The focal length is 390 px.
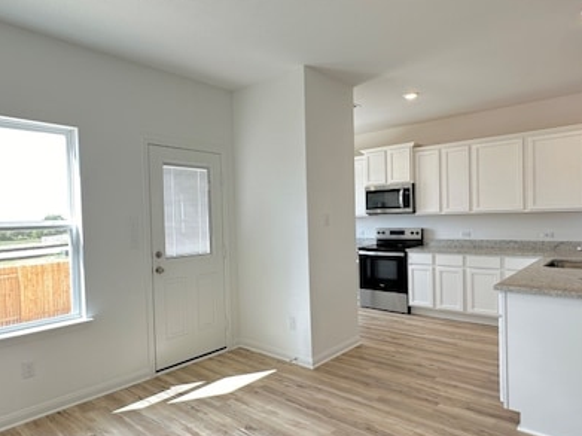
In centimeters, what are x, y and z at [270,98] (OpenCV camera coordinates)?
(-21, -115, 386)

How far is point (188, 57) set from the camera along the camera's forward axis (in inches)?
129

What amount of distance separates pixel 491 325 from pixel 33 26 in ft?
17.4

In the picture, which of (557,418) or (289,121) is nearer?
(557,418)

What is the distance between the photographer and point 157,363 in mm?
3461

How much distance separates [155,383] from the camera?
129 inches

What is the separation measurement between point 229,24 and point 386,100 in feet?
7.97

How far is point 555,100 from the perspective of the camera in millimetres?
4782

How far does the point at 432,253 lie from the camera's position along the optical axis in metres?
5.05

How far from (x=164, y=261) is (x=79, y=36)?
6.19 feet

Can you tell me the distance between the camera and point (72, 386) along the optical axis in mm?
2904

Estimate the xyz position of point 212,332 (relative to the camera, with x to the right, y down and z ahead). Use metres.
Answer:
(-0.81, 1.17, 3.94)

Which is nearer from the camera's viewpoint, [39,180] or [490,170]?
[39,180]

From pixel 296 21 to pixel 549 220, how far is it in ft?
13.1

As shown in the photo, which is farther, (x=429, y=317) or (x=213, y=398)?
(x=429, y=317)

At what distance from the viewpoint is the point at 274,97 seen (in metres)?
3.82

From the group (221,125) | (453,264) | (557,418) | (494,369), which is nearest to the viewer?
(557,418)

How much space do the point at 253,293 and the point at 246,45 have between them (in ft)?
7.73

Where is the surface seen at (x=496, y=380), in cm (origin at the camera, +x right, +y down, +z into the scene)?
(166, 132, 319)

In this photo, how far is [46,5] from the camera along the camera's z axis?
244 centimetres

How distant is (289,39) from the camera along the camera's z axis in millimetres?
3005

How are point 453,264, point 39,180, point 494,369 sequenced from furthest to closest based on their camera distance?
1. point 453,264
2. point 494,369
3. point 39,180

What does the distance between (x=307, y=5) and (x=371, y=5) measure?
409 mm
